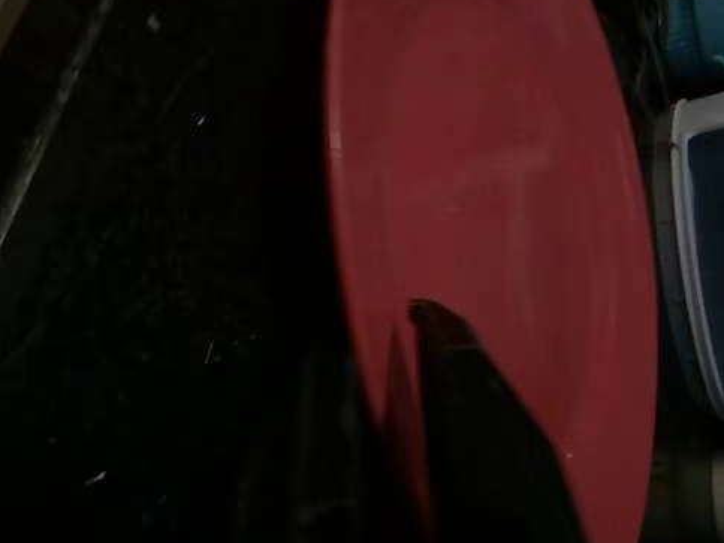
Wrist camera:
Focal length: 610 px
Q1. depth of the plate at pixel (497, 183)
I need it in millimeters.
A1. 177 millimeters.

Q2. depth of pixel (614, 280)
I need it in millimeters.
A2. 230 millimeters.

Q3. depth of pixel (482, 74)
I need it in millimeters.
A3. 178 millimeters.

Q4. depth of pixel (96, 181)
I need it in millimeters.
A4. 90 millimeters.

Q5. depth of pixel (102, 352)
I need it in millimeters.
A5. 89 millimeters.

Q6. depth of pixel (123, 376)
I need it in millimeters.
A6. 92 millimeters.

